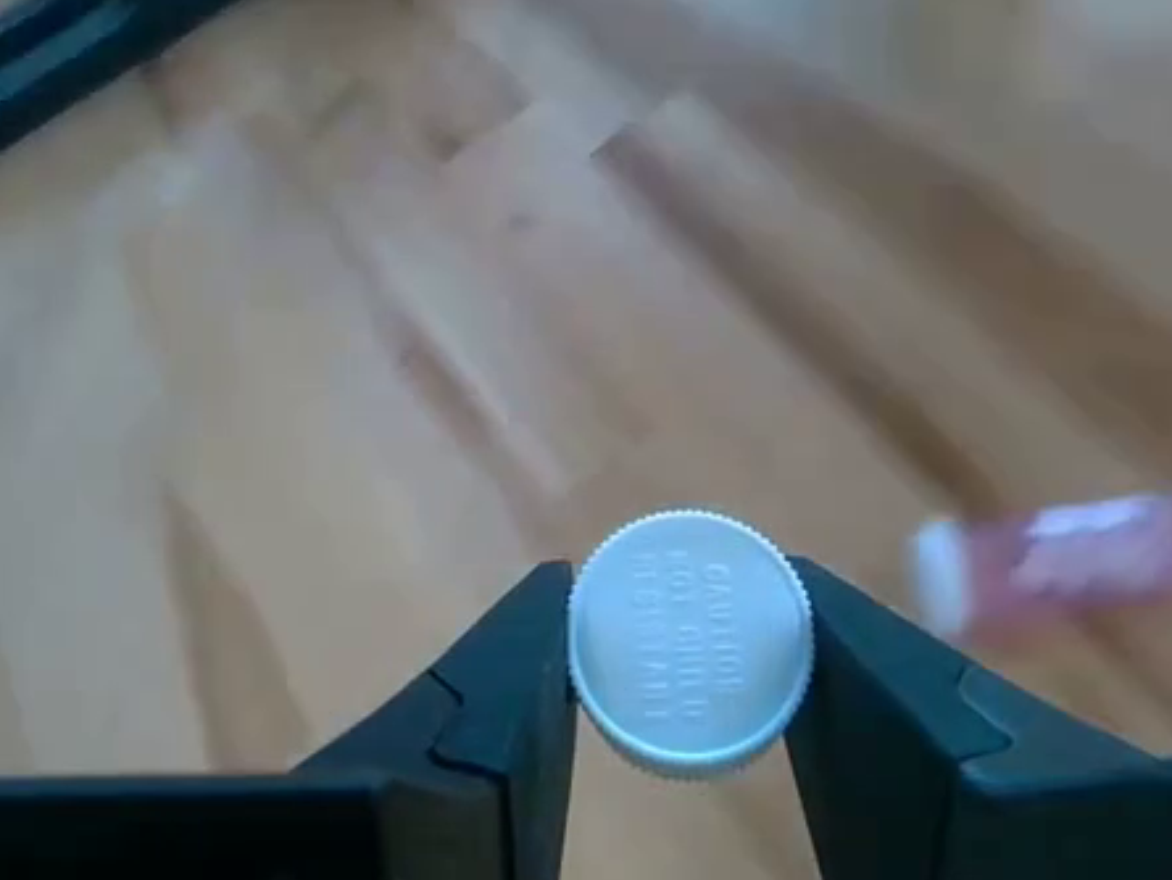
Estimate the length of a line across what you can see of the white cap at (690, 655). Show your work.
True size: about 2.8 cm
Edge pixels: (690, 509), (690, 775)
Apparent size = 775 - 509 = 266 px
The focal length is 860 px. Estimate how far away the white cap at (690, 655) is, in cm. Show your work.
Distance = focal length * true size / apparent size = 860 * 2.8 / 266 = 9.1 cm
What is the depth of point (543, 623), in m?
0.085
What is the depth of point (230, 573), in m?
0.278
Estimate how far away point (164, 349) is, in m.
0.331
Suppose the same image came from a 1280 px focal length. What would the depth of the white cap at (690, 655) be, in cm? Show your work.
Distance = focal length * true size / apparent size = 1280 * 2.8 / 266 = 13.5 cm
